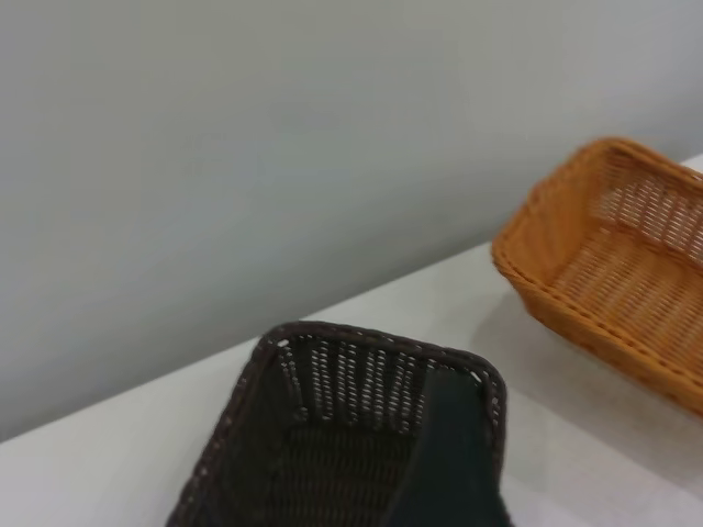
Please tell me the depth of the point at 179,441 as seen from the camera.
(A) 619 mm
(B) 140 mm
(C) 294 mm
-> (A)
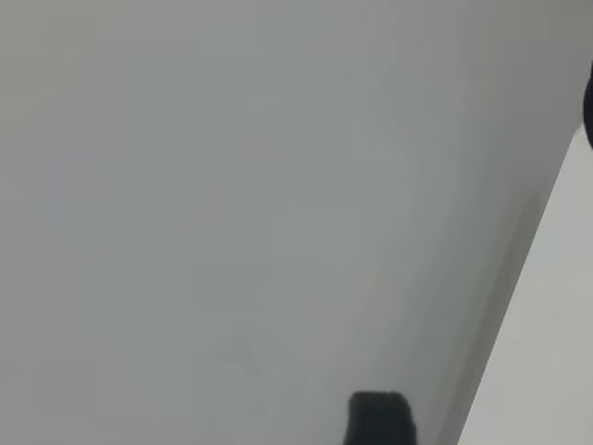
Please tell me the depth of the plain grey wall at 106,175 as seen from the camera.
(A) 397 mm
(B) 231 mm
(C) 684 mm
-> (C)
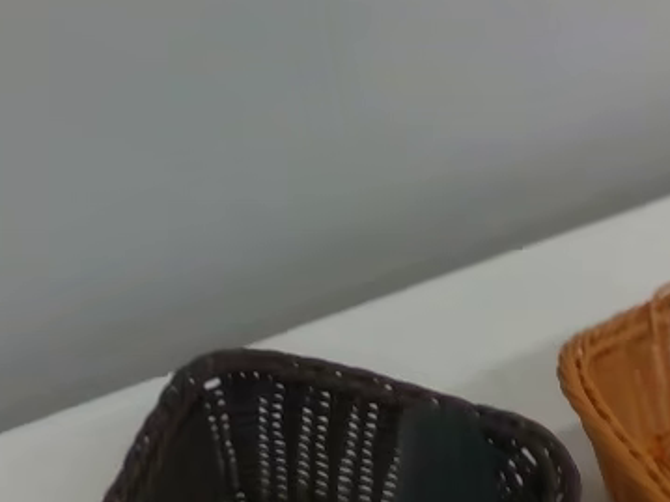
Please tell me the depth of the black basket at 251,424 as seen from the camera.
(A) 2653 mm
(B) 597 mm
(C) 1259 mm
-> (B)
